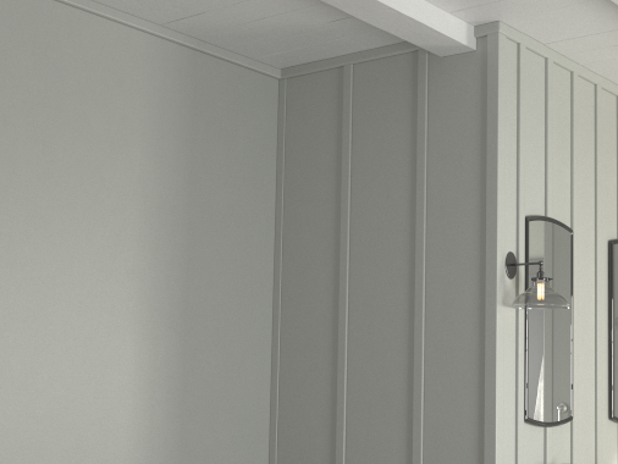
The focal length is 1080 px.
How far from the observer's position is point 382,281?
4.57 meters

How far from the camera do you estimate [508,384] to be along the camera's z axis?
4.23 m

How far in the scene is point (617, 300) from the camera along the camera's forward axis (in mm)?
5023

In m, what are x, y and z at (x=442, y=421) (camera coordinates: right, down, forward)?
(0.54, 0.76, 4.29)

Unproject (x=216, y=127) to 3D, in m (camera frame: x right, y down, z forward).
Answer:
(-0.40, -0.45, 4.76)

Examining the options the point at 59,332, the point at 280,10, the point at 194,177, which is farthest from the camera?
the point at 194,177

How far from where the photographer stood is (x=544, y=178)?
4.57 meters

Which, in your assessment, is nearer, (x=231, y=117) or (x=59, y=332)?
(x=59, y=332)

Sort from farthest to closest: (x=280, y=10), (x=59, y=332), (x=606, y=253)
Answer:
1. (x=606, y=253)
2. (x=280, y=10)
3. (x=59, y=332)

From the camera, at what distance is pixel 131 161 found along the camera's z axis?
437 centimetres

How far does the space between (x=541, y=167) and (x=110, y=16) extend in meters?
1.87

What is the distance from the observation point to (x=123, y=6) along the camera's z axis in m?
4.32

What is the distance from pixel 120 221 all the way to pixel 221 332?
0.71 metres

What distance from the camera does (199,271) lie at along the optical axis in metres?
4.61

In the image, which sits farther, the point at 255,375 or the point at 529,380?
the point at 255,375

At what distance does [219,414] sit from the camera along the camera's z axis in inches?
182

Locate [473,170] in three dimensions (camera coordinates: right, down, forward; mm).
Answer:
(663, -248, 4349)

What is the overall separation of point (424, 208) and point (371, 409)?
0.88 metres

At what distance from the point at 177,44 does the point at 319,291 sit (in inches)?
48.1

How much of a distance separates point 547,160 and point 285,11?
1.27 meters

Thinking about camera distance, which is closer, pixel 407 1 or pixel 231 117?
pixel 407 1

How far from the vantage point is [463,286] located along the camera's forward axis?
4.31 m

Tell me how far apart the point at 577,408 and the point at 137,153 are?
217cm
